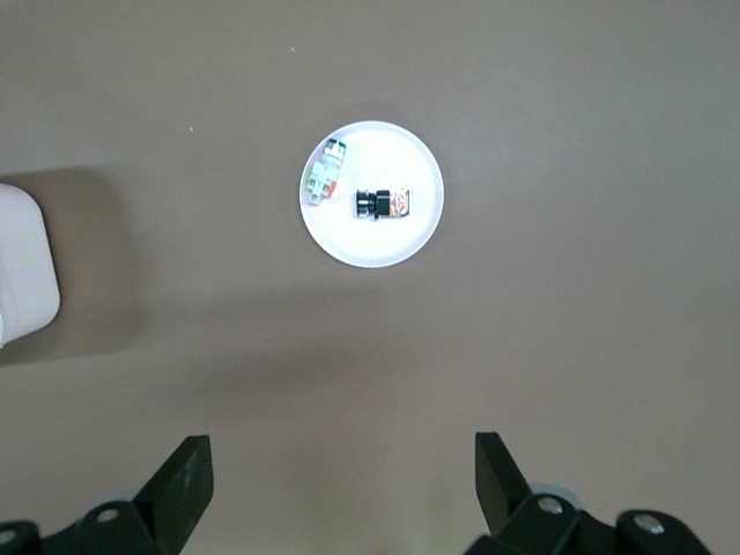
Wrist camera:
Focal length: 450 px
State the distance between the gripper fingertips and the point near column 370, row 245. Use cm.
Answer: 44.4 cm.
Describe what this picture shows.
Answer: A top-down view shows a round white plate with two small toy-like items on it, one mostly white and one mostly black, with a white object at the left edge and two black gripper fingers at the bottom.
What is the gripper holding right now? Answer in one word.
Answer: Nothing
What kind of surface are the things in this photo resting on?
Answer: They are resting on a plain, smooth, grey-brown surface.
